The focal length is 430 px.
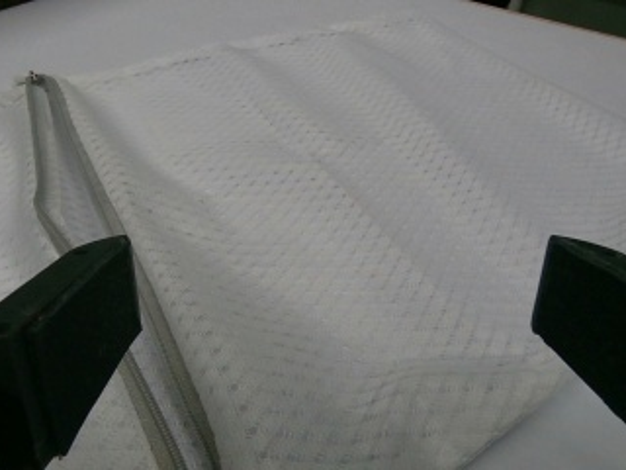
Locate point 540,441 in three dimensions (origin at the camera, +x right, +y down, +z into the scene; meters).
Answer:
(0.072, 0.066, 0.137)

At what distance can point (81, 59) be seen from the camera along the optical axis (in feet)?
0.931

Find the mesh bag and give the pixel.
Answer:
(353, 243)

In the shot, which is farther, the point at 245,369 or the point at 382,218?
the point at 382,218

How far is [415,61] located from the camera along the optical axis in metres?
0.305

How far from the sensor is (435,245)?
190 millimetres

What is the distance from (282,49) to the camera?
304mm

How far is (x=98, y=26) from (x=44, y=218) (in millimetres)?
216

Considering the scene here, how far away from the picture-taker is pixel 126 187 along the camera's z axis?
19.1cm

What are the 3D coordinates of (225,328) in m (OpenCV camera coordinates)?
(-0.030, 0.032, 0.147)

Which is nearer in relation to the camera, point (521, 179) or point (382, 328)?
point (382, 328)

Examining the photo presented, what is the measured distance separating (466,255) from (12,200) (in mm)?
204

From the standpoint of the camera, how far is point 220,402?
130 mm

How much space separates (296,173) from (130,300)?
0.135m

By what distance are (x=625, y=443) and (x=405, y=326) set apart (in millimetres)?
76

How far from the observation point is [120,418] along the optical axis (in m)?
0.130

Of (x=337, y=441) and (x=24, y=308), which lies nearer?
(x=24, y=308)

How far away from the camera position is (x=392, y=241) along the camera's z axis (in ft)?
0.620
